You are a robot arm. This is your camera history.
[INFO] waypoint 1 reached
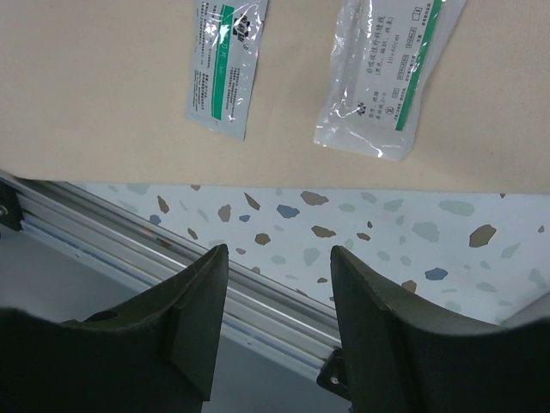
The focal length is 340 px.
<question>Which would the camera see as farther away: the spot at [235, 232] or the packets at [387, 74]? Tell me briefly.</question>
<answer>The spot at [235, 232], I'd say.</answer>
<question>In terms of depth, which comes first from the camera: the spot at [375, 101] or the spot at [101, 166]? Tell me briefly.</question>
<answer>The spot at [375, 101], by the look of it.</answer>
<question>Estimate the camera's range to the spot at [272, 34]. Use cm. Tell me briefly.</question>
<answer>I'd estimate 19.4 centimeters.</answer>
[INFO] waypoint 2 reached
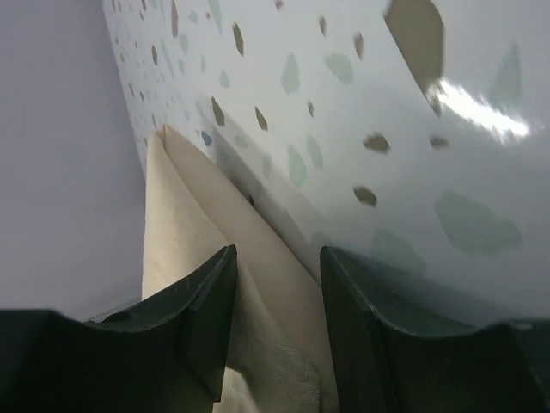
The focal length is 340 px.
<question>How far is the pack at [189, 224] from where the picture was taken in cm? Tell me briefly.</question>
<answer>Maybe 16.8 centimeters.</answer>
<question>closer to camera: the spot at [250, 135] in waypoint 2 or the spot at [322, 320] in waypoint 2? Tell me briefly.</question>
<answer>I'd say the spot at [322, 320] in waypoint 2.</answer>
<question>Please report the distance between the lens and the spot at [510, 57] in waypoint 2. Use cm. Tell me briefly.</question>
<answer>The depth is 6.7 centimeters.</answer>
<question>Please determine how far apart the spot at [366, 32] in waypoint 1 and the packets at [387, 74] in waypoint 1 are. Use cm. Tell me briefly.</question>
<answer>Somewhere around 2.4 centimeters.</answer>
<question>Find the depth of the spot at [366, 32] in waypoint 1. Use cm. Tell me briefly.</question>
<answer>17.4 centimeters.</answer>
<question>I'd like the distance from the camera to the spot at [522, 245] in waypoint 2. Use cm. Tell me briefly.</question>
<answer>7.7 centimeters or so.</answer>
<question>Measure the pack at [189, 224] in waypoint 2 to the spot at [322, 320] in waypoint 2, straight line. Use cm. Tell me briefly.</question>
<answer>That's roughly 7.9 centimeters.</answer>
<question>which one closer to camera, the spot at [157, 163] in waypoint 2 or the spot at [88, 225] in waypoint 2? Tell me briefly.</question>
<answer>The spot at [157, 163] in waypoint 2 is the nearer one.</answer>
